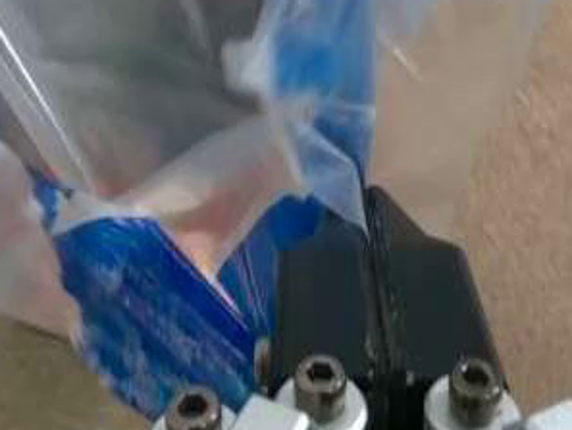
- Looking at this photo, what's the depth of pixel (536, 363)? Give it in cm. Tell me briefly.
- From the viewpoint of this photo, pixel (536, 363) is 45.3 centimeters away.
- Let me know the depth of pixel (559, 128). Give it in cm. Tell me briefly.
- In camera coordinates, pixel (559, 128) has a depth of 53.3 centimeters.
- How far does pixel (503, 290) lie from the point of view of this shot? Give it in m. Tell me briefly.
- Seen from the camera, pixel (503, 290) lies at a depth of 0.475 meters.
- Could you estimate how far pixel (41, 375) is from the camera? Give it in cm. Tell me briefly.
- In this image, the depth of pixel (41, 375) is roughly 43.3 centimeters.
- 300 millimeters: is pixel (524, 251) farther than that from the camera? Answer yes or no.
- yes
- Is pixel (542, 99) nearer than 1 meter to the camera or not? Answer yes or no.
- yes
